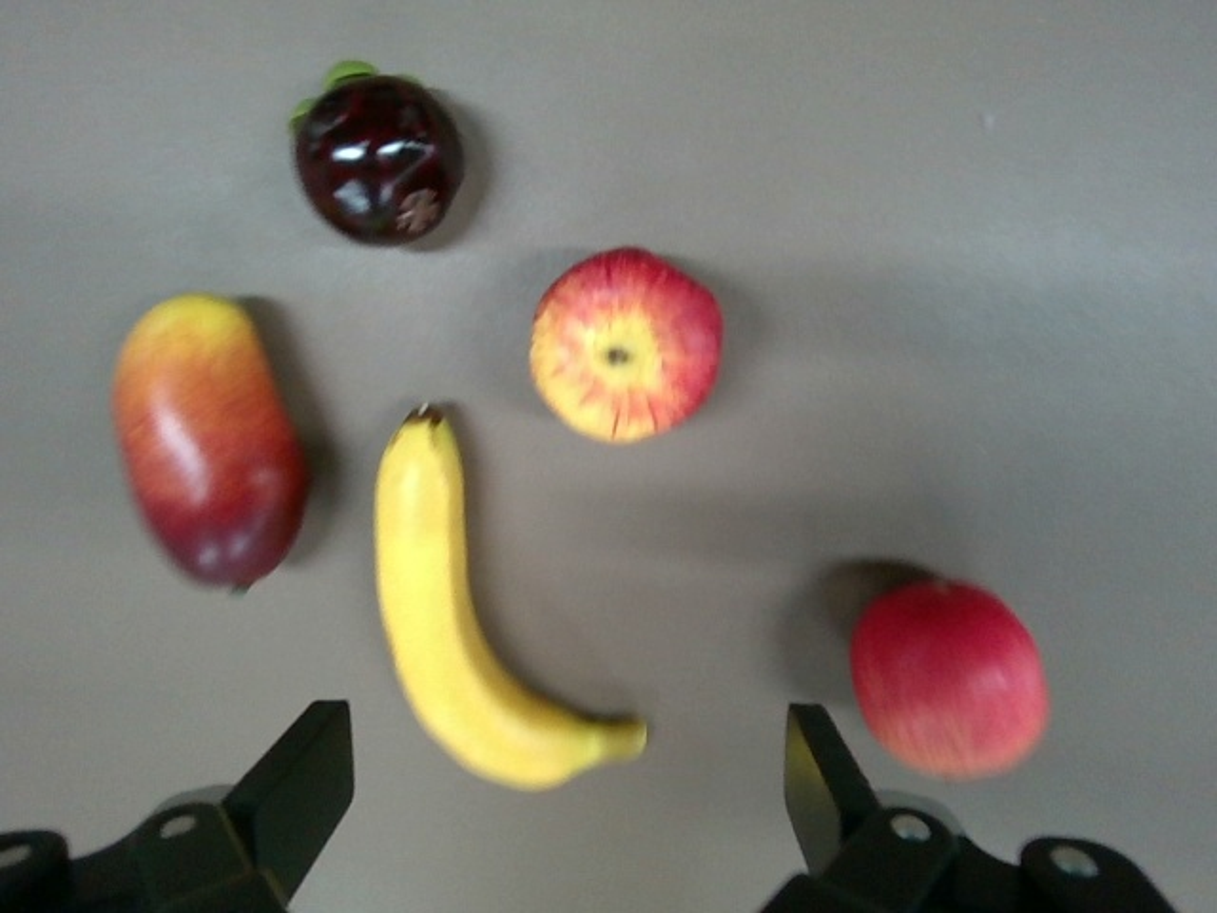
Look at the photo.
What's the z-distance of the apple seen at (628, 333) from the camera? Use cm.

About 25.5 centimeters.

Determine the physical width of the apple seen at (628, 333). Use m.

About 0.068 meters.

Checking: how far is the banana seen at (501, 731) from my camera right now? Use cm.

About 33.2 centimeters.

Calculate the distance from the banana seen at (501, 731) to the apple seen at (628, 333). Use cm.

About 19.1 centimeters.

